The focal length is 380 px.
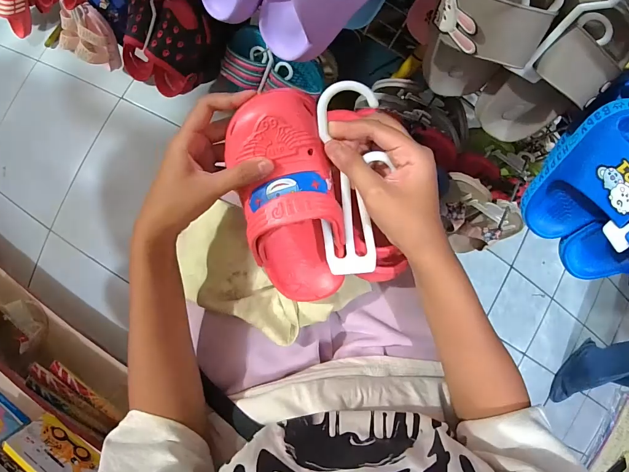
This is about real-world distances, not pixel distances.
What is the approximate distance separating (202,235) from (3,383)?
385 millimetres

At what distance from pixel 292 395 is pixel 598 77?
409 mm

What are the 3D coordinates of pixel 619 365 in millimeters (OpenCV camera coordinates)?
(950, 360, 833)

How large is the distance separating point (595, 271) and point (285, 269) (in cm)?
36.3

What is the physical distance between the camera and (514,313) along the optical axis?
102.1 centimetres

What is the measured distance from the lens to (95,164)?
0.861 meters

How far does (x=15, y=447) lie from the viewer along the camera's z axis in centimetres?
28.1

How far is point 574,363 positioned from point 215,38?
1342 mm

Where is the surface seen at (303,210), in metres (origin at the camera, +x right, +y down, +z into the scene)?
(-0.008, -0.018, 0.268)

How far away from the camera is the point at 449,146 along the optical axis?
0.629 m

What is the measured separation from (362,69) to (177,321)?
596 mm

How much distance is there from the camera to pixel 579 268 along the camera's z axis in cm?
36.8

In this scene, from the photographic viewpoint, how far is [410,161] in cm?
26.1

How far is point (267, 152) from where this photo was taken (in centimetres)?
27.3

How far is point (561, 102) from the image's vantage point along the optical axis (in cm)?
31.5

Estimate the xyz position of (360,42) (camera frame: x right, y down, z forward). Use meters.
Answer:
(0.085, -0.367, 0.643)

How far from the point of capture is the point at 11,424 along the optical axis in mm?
340

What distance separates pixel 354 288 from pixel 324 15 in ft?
0.892
